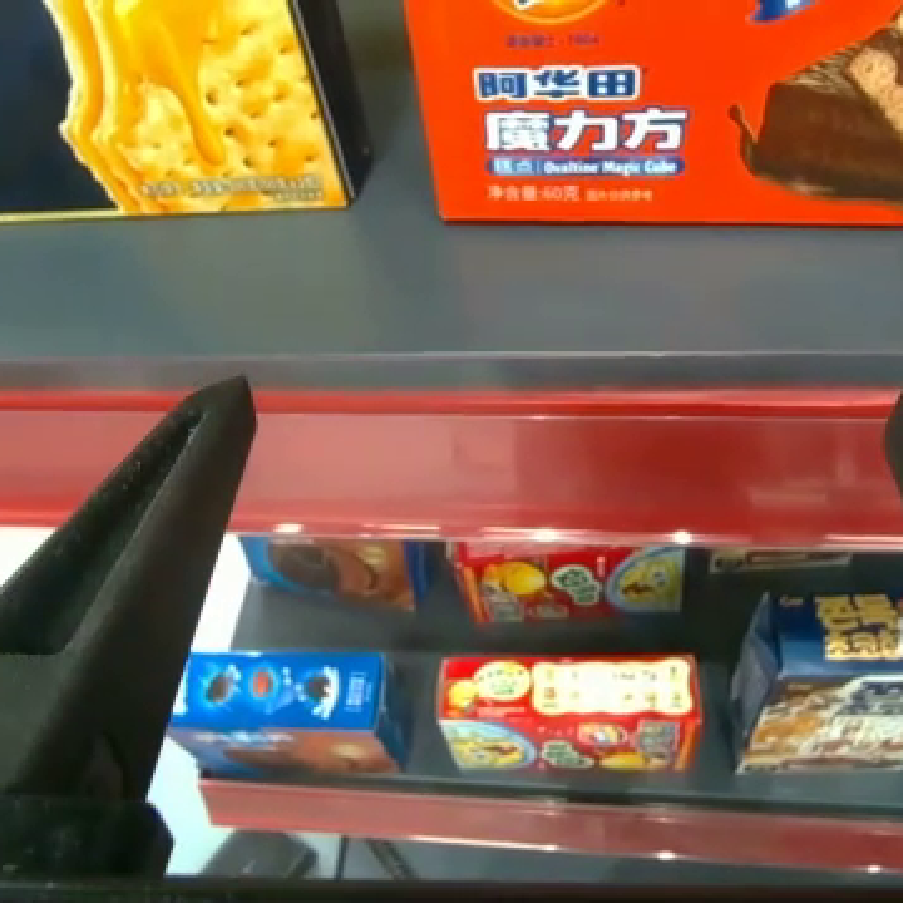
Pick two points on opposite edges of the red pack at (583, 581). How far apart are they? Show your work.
True size: about 14.7 cm
Edges: (460, 581), (681, 581)
Apparent size = 681 - 460 = 221 px
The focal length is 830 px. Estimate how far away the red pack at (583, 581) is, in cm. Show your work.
Distance from the camera = focal length * true size / apparent size = 830 * 14.7 / 221 = 55.2 cm
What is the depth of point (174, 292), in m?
0.22
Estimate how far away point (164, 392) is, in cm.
21.0
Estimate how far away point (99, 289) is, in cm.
22.3
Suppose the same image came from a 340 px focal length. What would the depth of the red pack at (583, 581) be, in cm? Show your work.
Distance from the camera = focal length * true size / apparent size = 340 * 14.7 / 221 = 22.6 cm
